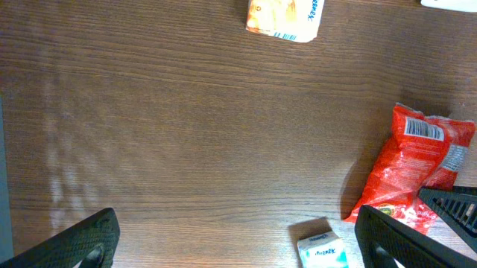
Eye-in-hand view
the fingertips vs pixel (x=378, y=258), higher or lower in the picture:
higher
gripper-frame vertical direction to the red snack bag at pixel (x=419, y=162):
down
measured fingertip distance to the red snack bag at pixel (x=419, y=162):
277 mm
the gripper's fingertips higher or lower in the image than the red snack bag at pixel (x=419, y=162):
lower
